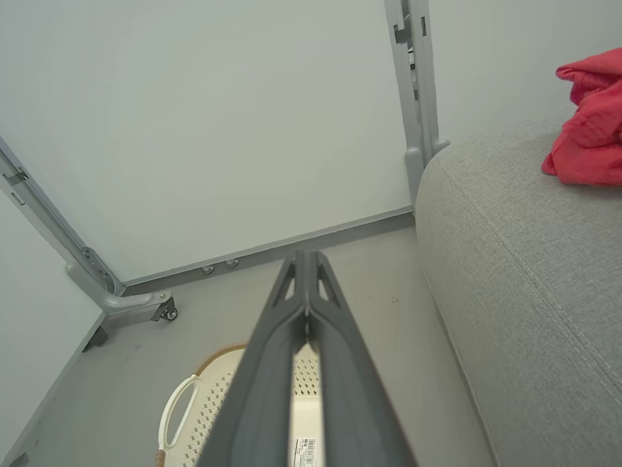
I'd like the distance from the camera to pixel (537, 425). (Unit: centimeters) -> around 24.1 cm
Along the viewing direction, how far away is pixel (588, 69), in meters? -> around 0.288 m
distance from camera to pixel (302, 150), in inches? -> around 30.2 in
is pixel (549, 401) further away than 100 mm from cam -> yes
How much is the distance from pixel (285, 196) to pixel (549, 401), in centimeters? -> around 68.0 cm
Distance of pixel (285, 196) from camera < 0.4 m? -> no
